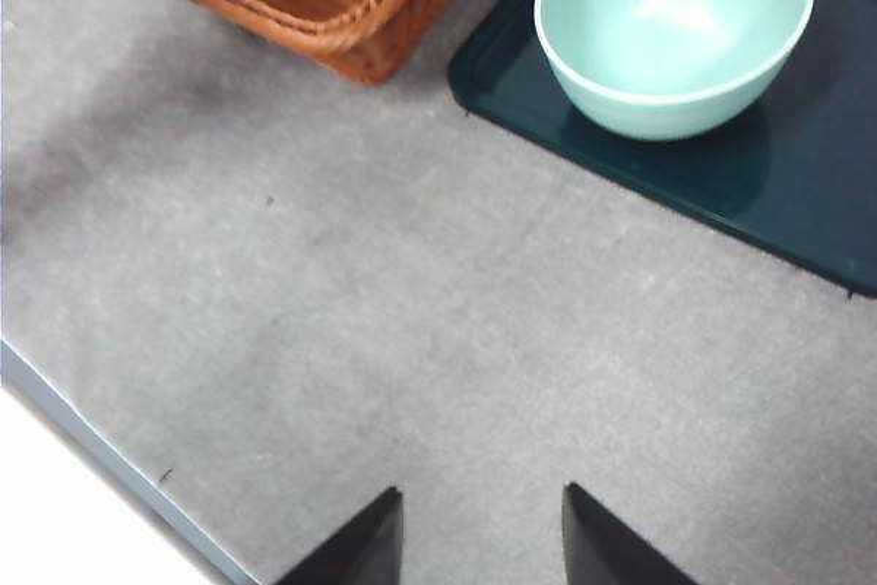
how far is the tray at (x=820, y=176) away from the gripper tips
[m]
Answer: 0.266 meters
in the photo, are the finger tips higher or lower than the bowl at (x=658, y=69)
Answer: lower
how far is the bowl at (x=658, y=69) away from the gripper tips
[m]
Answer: 0.301 meters
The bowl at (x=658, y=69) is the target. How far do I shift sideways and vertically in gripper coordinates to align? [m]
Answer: 0.094 meters to the right, then 0.083 meters up
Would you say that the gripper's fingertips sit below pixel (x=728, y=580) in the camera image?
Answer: no
